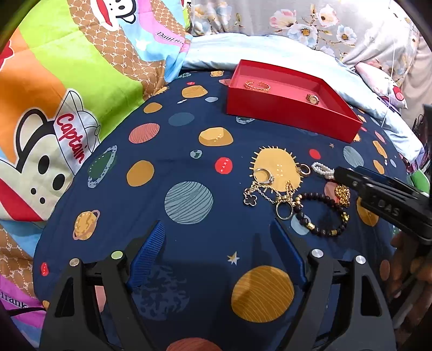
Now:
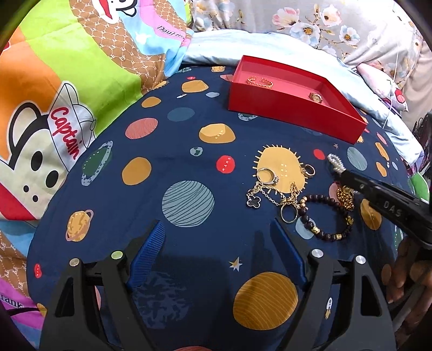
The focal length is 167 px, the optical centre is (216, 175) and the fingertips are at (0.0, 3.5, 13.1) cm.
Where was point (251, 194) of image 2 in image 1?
[248, 193]
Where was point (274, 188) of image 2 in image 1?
[270, 187]
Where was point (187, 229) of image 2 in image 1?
[188, 227]
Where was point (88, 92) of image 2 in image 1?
[92, 99]
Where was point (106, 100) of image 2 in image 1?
[109, 107]
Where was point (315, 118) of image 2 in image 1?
[311, 120]
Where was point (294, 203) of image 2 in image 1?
[289, 201]
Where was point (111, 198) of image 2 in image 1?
[116, 199]
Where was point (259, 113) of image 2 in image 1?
[256, 116]
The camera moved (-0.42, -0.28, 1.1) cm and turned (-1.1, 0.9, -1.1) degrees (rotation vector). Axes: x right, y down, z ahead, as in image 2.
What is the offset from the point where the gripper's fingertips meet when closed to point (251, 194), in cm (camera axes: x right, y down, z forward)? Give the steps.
Same point in image 1: (248, 193)
Lens distortion: small
With the camera's turn undone = (248, 193) rotated by (1.1, -0.9, 1.1) degrees = (245, 190)
Disparity in x = 245 − 251 = -6 px, too small to triangulate
Depth by eye ≈ 15.8 cm
Right of the camera ≈ 3.5 cm
Down from the camera ≈ 1.9 cm
From the fingertips = (right, down, depth) − fingertips = (3.5, 1.9, 15.8) − (0.0, 3.5, 13.1) = (3.5, -1.6, 2.7) cm
Between the fingers? no
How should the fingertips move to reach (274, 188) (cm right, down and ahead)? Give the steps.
Same point in image 1: (270, 187)
Lens distortion: small
With the camera's turn undone = (270, 187) rotated by (1.1, -0.9, 1.1) degrees = (267, 185)
Disparity in x = 267 − 274 = -7 px, too small to triangulate
Depth by eye ≈ 16.4 cm
Right of the camera ≈ 6.1 cm
Down from the camera ≈ 1.3 cm
From the fingertips = (right, down, depth) − fingertips = (6.1, 1.3, 16.4) − (0.0, 3.5, 13.1) = (6.1, -2.2, 3.3) cm
Between the fingers? no
